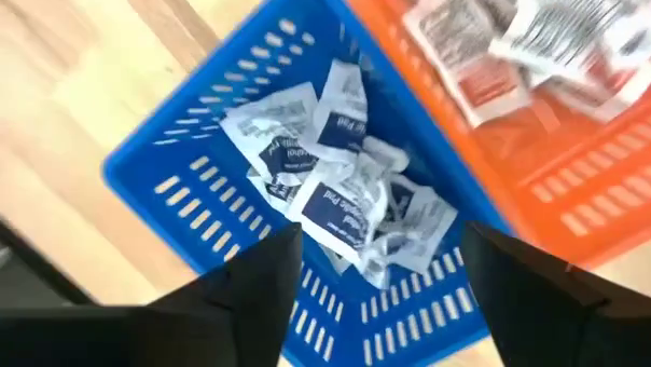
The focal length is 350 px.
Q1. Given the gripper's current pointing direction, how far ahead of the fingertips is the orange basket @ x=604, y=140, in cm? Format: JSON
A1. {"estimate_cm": 6.3}

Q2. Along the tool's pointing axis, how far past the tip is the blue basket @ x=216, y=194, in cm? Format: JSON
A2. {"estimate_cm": 6.3}

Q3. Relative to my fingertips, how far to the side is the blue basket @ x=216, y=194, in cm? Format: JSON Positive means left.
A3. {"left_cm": 7.5}

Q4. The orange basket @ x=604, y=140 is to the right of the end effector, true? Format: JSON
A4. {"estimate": true}

